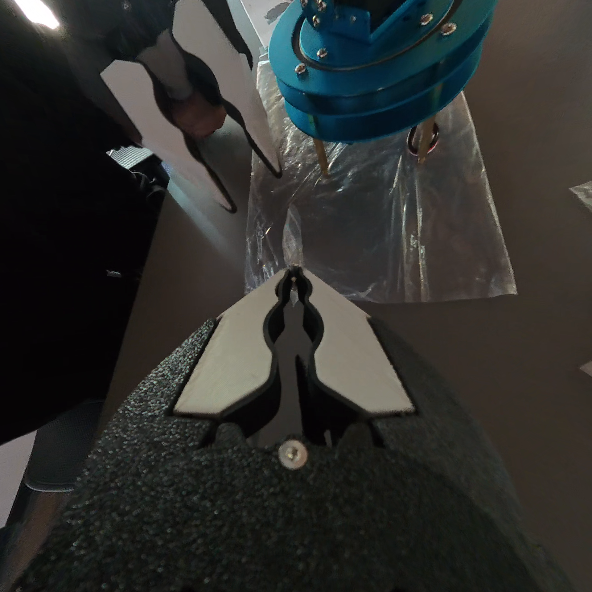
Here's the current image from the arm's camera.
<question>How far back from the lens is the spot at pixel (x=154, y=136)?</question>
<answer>about 14.7 cm</answer>
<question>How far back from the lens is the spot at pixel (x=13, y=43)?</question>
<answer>about 22.4 cm</answer>
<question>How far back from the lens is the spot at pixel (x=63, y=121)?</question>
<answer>about 25.8 cm</answer>
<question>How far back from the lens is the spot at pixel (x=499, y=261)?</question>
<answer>about 14.7 cm</answer>
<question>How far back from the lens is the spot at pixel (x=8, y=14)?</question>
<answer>about 22.3 cm</answer>
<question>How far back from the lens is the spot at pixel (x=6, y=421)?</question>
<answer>about 22.6 cm</answer>
